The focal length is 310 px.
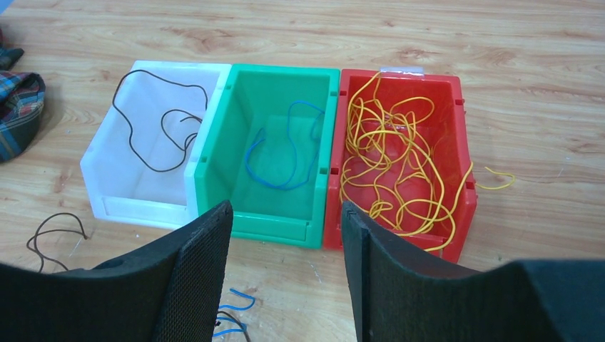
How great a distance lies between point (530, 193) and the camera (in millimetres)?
325

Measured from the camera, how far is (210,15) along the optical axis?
51.3cm

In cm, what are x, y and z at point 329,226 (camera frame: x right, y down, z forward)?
(2.7, 5.1, 27.4)

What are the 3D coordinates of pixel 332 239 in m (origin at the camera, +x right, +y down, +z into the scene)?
(0.030, 0.064, 0.279)

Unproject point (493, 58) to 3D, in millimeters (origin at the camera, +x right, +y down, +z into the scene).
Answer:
(265, -151, 416)

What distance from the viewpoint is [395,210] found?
1.054 ft

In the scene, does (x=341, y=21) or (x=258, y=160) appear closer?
(x=258, y=160)

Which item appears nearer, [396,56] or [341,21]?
[396,56]

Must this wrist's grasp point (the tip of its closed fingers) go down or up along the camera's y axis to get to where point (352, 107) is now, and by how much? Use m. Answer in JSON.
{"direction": "up", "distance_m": 0.083}

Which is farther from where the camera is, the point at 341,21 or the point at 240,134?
the point at 341,21

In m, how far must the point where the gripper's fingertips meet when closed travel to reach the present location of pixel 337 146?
0.14

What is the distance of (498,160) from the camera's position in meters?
0.34

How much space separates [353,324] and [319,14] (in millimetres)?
443

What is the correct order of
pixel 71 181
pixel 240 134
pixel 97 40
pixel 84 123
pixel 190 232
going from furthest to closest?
pixel 97 40 → pixel 84 123 → pixel 71 181 → pixel 240 134 → pixel 190 232

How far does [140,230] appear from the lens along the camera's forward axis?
343mm

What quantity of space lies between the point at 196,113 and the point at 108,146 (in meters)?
0.12

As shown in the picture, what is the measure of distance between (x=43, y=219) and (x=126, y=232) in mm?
111

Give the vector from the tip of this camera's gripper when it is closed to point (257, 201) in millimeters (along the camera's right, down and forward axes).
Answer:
(-41, 16, 196)

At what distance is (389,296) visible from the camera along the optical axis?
2.78 inches

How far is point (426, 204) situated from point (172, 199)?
284mm

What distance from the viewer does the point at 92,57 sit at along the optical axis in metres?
0.49

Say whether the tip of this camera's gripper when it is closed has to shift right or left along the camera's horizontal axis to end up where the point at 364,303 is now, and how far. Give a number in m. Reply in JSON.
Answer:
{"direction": "right", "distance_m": 0.026}

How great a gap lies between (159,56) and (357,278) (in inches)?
19.29

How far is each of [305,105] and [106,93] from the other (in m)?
0.30

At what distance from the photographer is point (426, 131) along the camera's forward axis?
0.36 metres

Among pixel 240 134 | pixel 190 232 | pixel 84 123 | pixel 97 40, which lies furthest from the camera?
pixel 97 40

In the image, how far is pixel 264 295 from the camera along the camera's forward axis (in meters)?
0.30
